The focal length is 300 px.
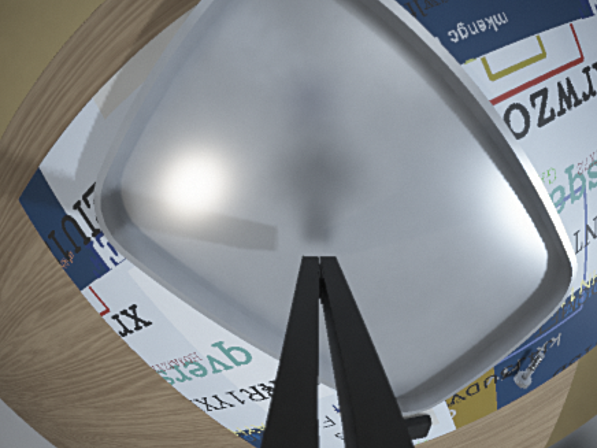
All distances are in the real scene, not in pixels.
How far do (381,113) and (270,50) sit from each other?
6.0 centimetres

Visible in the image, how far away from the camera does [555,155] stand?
0.133 meters

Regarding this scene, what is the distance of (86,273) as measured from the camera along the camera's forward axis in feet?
0.591

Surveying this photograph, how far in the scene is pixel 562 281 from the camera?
0.517 feet

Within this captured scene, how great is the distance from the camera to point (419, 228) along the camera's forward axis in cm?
15.3

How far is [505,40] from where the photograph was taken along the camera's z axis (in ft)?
0.365

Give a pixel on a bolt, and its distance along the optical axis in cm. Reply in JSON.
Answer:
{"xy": [525, 376], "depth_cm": 19.9}

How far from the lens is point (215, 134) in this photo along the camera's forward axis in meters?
0.138

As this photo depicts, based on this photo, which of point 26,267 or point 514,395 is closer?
point 26,267

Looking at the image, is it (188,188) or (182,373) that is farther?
(182,373)

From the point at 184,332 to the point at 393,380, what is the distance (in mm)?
166

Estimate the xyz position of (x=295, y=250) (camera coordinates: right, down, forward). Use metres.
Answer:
(-0.002, 0.014, 0.161)

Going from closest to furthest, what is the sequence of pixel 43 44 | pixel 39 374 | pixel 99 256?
pixel 99 256 < pixel 39 374 < pixel 43 44

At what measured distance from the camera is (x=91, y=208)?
0.523 ft

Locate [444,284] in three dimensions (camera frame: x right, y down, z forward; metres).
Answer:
(0.091, 0.037, 0.167)

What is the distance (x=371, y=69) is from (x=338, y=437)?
322mm

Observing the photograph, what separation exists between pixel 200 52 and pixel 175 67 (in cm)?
1.4

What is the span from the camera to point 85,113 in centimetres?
13.5

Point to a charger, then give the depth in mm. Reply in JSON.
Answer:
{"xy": [419, 426], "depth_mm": 221}

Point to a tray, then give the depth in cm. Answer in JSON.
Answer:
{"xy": [338, 167], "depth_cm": 14.3}
